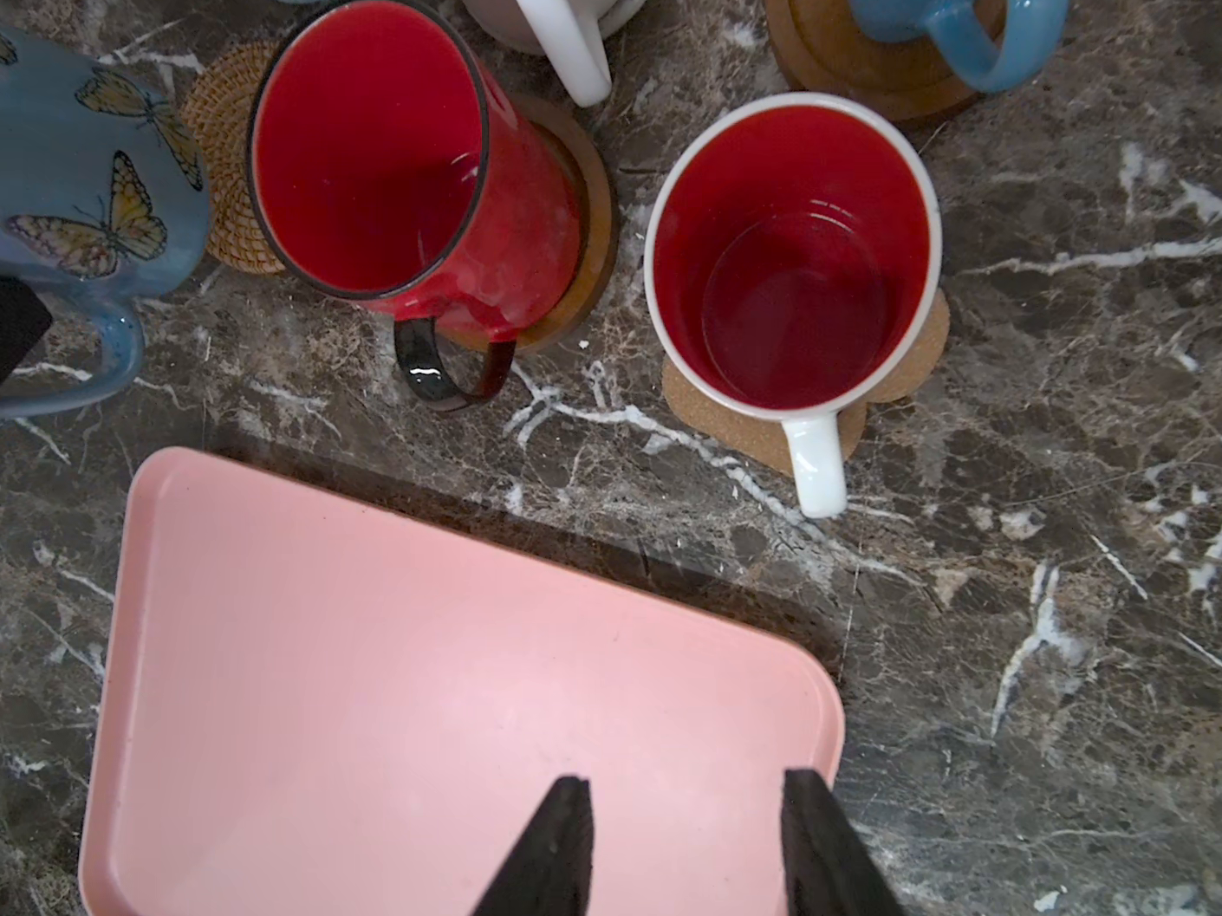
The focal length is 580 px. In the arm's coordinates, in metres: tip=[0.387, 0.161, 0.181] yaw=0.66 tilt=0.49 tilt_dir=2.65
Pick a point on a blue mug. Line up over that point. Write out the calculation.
Blue mug: pixel (19, 164)
Where the gripper would land: (763, 587)
Error right in the picture ≈ -0.230 m
Error up in the picture ≈ 0.143 m
Picture right, in the arm's axes = (cos(yaw), sin(yaw)) = (cos(0.66), sin(0.66)) = (0.790, 0.613)
Picture up, in the arm's axes = (-sin(yaw), cos(yaw)) = (-0.613, 0.790)
Move = error right × picture right + error up × picture up = -0.230 × (0.790, 0.613) + 0.143 × (-0.613, 0.790) = (-0.269, -0.028) m
Goal = tip + move = (0.387, 0.161) + (-0.269, -0.028) = (0.118, 0.133) m
Distance to move = √((-0.269)² + (-0.028)²) = 0.270 m
Lined up to begin with (within 0.02 m)? 0.270 ≥ 0.02, so no
